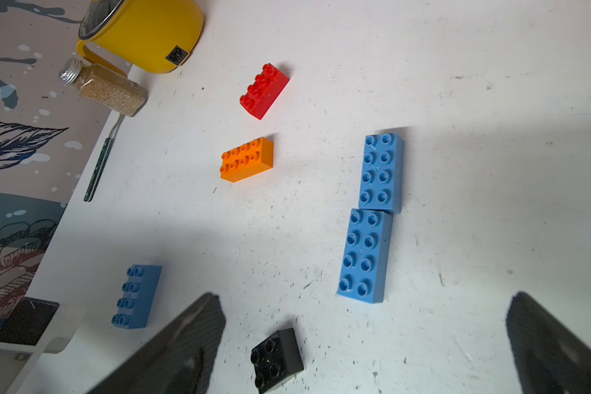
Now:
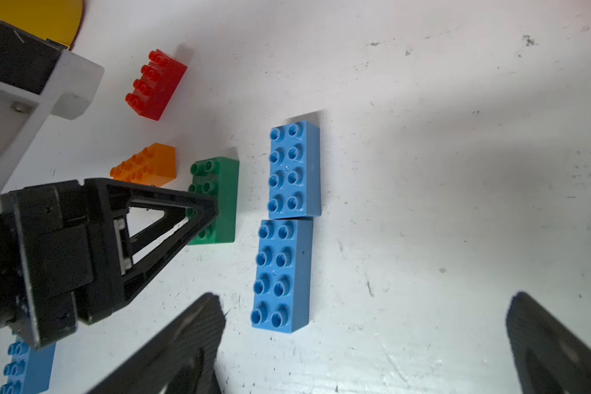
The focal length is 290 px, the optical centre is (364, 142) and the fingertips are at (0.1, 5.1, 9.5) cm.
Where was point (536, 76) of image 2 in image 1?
out of view
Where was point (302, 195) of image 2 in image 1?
[390, 192]
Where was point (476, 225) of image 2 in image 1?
[543, 237]
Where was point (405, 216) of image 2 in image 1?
[478, 222]
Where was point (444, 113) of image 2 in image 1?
[519, 141]
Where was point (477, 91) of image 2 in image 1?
[551, 126]
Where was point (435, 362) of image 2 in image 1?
[498, 349]
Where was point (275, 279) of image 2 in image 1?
[362, 257]
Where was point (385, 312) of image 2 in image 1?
[454, 300]
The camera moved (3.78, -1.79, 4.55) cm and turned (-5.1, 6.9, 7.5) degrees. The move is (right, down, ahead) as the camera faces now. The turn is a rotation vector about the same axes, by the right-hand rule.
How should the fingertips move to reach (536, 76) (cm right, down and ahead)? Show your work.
Match in image 1: out of view, so can't triangulate
Estimated depth ≈ 17.4 cm
Right of the camera ≈ 10.4 cm
Down from the camera ≈ -3.7 cm
Offset = (right, down, depth) − fingertips = (10.4, -3.7, 17.4) − (0.1, 5.1, 9.5) = (10.3, -8.8, 7.9) cm
Between the fingers? no
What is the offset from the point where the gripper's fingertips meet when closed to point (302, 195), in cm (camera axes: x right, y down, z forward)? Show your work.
Match in image 1: (390, 192)
Lens distortion: small
Corrected for the turn = (390, 192) rotated by (5.1, -6.9, -7.5) degrees = (360, 164)
Shift in x = 360 − 302 = 58 px
Pixels from centre = 360 − 364 = -4 px
Depth = (focal length × move right − pixels from centre × move ahead) ÷ shift = (290 × 3.78 − (-4) × 4.55) ÷ 58 = (1096.2 − (-18.2)) ÷ 58 = 1114.4 ÷ 58 = 19.2 cm
Right of the camera ≈ -4.1 cm
Down from the camera ≈ 3.3 cm
Offset = (right, down, depth) − fingertips = (-4.1, 3.3, 19.2) − (0.1, 5.1, 9.5) = (-4.2, -1.8, 9.7) cm
Between the fingers? no
